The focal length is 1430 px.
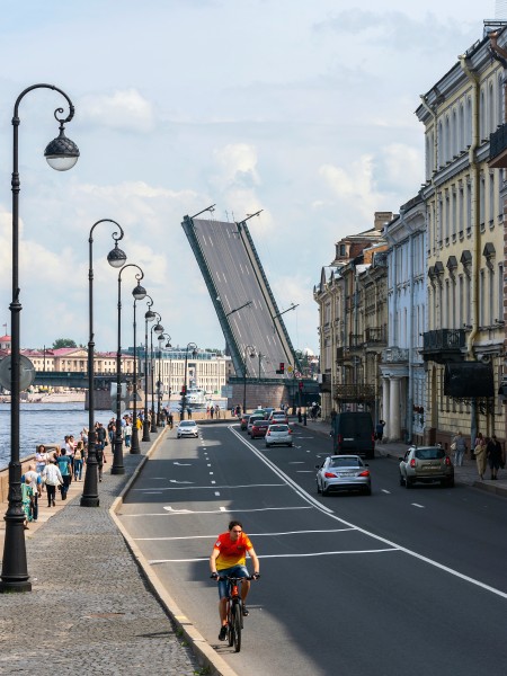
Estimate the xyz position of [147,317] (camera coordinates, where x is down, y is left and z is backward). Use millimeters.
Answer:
(-1102, 5629, -75562)

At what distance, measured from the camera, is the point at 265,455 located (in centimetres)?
7219

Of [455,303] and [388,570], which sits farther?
[455,303]

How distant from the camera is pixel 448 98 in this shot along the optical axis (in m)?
64.5

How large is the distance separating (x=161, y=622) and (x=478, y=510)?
2096cm

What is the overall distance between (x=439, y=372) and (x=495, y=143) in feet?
70.5

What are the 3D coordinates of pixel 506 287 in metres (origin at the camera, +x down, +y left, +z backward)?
(-1.82, -9.20, -52.00)

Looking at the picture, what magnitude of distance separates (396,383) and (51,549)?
54.1 m

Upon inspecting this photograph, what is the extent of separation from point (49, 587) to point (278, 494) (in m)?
25.1

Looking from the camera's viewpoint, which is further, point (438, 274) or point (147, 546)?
point (438, 274)

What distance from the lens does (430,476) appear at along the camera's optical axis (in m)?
46.3

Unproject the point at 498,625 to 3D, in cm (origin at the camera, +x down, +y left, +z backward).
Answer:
(340, -289, -1686)

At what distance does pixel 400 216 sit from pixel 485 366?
2285cm

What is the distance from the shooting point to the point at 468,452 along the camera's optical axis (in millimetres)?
60375

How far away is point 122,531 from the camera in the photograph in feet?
103

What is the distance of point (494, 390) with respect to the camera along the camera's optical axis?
55.3 metres

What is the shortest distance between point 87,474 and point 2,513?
3.14m

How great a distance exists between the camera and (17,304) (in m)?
20.7

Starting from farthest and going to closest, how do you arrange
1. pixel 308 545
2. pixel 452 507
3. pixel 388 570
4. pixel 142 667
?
pixel 452 507
pixel 308 545
pixel 388 570
pixel 142 667

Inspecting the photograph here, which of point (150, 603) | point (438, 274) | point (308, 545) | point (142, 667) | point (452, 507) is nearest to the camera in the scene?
point (142, 667)

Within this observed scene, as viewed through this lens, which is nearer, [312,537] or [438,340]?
[312,537]

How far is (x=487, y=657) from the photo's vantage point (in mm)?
14727

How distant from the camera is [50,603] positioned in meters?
18.9
